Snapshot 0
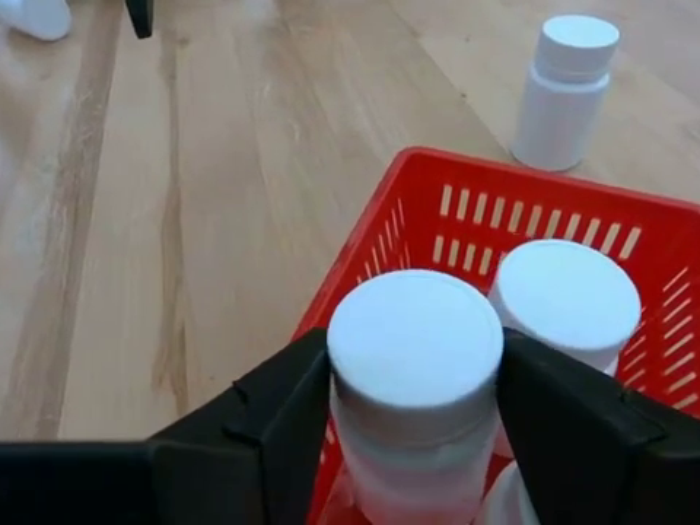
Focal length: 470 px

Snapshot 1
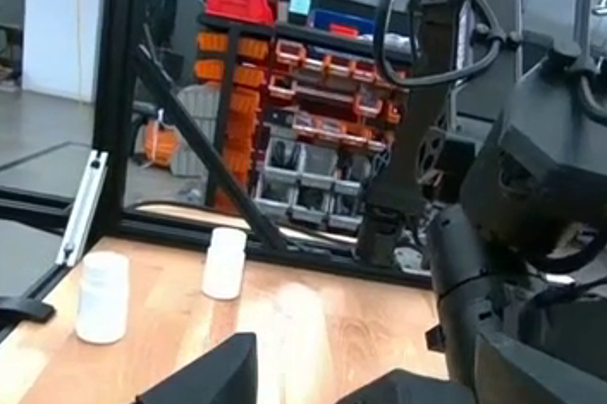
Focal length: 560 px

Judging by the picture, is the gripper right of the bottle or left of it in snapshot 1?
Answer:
Right.
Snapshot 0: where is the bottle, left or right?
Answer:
Right.
